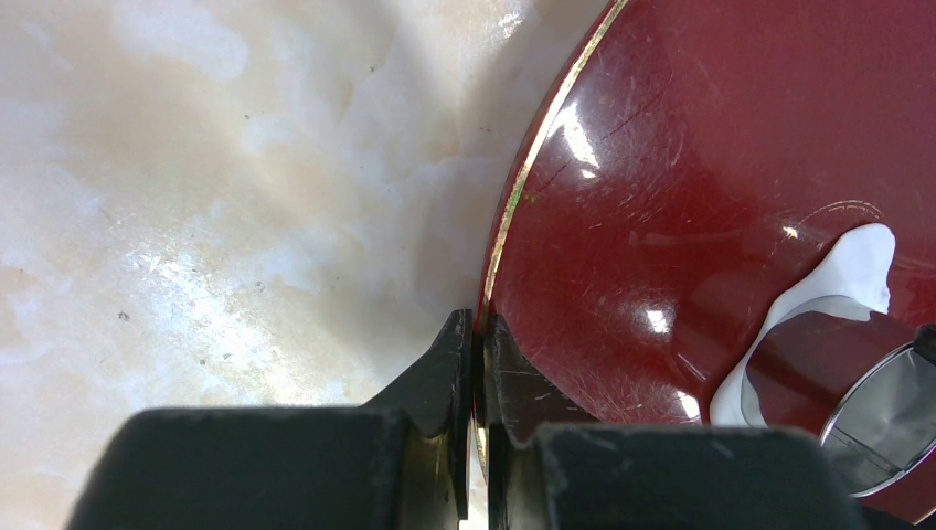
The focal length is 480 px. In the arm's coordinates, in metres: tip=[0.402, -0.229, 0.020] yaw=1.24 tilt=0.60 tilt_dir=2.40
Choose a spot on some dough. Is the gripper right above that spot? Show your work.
Dough: pixel (858, 264)
Going straight down, the gripper lands at: (475, 327)
Error right in the picture ~ 0.147 m
Error up in the picture ~ 0.010 m
Picture right, in the arm's axes = (cos(yaw), sin(yaw)) = (cos(1.24), sin(1.24)) = (0.325, 0.946)
Picture up, in the arm's axes = (-sin(yaw), cos(yaw)) = (-0.946, 0.325)
Move = error right * picture right + error up * picture up = 0.147 * (0.325, 0.946) + 0.010 * (-0.946, 0.325) = (0.038, 0.142) m
New position = tip + move = (0.402, -0.229) + (0.038, 0.142) = (0.440, -0.087) m
Distance to move = sqrt(0.038**2 + 0.142**2) = 0.147 m
Lined up (within 0.02 m)? 0.147 >= 0.02, so no
